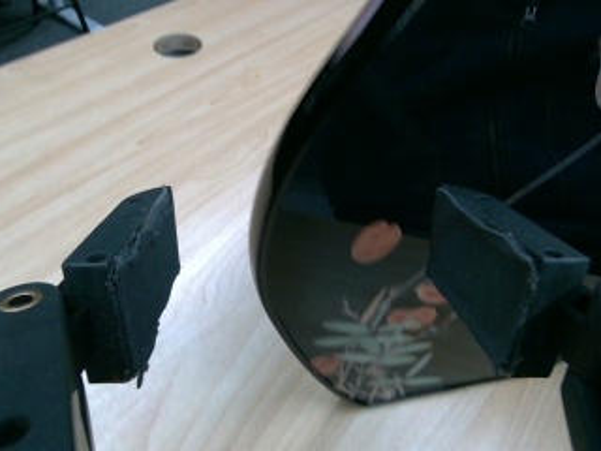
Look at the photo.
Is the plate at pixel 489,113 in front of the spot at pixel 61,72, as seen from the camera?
Yes.
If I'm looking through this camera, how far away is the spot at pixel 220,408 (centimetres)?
Roughly 19.6 cm.
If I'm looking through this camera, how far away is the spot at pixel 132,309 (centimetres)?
Approximately 7.5 cm.
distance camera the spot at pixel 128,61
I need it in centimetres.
38.2 cm, roughly.
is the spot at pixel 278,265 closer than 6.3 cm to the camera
No.
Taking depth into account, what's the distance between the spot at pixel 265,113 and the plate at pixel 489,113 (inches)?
The distance is about 9.9 in.
